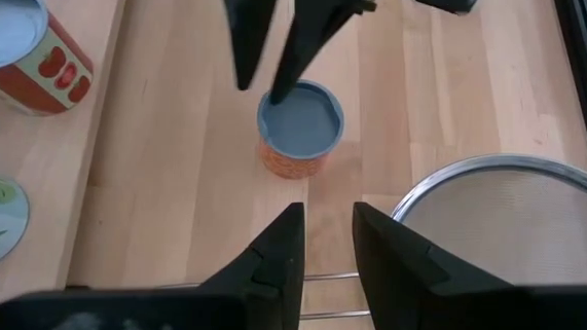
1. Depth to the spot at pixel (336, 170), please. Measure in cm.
Approximately 29.3 centimetres.
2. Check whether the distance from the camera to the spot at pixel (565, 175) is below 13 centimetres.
no
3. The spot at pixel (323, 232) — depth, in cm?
It's 27.5 centimetres away.
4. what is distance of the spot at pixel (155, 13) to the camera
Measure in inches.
Estimated at 12.8 inches.
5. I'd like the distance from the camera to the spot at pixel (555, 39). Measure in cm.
Roughly 36.5 centimetres from the viewpoint.
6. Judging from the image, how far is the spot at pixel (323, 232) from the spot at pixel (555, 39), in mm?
approx 348 millimetres
